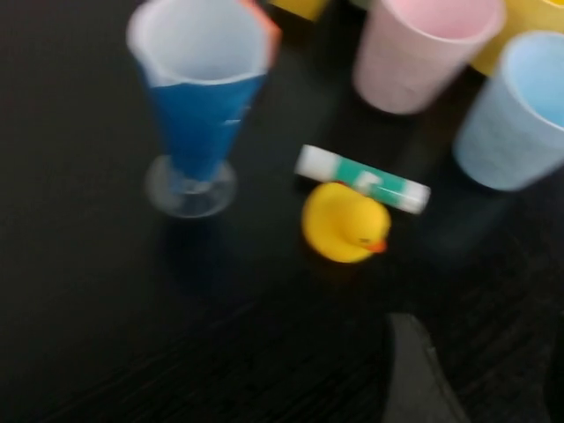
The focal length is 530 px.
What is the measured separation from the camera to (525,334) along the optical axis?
32.5cm

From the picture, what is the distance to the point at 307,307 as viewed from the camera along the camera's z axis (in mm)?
310

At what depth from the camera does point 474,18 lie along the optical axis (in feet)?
1.16

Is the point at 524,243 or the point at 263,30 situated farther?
the point at 524,243

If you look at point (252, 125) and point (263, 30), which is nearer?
point (263, 30)

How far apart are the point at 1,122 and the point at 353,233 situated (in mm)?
230

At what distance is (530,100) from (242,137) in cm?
19.1

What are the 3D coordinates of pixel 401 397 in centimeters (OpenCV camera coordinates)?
(1.7, 2.7, 8.0)

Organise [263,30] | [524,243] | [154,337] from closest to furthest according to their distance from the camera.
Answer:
[263,30]
[154,337]
[524,243]

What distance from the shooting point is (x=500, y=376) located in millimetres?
309

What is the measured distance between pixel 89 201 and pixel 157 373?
0.366 ft

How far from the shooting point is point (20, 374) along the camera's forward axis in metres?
0.27

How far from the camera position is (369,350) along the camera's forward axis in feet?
1.00

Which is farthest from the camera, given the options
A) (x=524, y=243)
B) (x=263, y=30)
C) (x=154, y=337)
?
(x=524, y=243)

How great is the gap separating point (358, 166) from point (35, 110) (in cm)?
21.0

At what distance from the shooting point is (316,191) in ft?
1.08

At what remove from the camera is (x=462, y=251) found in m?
0.35

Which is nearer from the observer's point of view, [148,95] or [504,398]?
[504,398]

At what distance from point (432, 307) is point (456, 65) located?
0.15 metres

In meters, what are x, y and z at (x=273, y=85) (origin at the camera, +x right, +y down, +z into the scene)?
(-0.008, -0.096, 0.390)

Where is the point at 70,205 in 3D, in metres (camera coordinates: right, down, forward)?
(-0.126, -0.007, 0.318)

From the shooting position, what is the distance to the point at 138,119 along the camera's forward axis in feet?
1.17

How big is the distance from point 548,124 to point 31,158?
0.992ft
